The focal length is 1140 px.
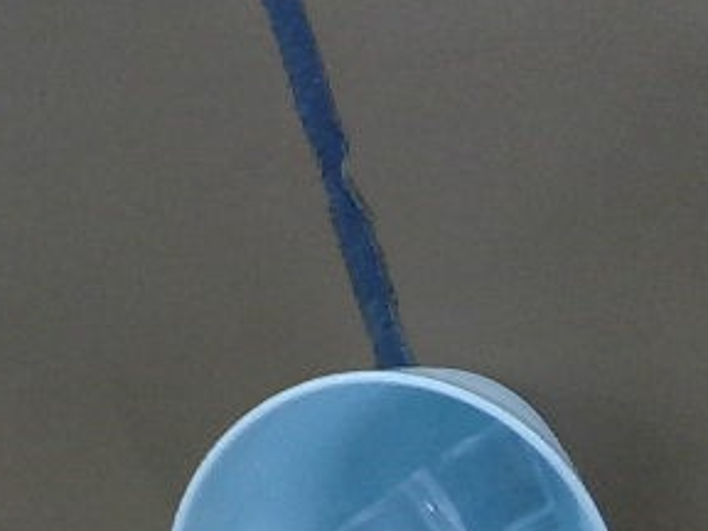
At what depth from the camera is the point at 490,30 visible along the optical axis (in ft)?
0.87

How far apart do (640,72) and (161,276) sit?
125mm

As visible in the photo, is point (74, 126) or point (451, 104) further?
point (74, 126)

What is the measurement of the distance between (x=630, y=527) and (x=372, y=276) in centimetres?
8.0

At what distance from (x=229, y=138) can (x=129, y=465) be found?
0.283 feet

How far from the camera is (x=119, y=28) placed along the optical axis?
28.4cm

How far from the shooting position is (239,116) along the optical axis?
10.97 inches

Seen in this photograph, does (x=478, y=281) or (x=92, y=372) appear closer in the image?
(x=478, y=281)

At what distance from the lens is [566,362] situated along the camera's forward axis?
10.45 inches

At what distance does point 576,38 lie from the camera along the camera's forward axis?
0.857 feet

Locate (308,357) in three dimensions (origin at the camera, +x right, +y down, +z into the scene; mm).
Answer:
(-11, 22, 278)

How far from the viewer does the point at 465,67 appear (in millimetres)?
267

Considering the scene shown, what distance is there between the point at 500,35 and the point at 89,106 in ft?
0.35

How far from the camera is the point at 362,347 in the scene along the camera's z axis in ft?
0.90

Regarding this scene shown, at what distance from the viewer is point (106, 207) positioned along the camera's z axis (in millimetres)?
287

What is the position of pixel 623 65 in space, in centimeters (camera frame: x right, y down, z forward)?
(6.1, -4.6, 25.9)

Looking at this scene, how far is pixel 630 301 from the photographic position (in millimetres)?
262

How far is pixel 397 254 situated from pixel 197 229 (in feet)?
0.17

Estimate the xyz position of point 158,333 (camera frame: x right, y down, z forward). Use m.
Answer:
(-0.049, 0.017, 0.286)

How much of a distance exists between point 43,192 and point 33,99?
25 millimetres

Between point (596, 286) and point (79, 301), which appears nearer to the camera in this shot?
point (596, 286)
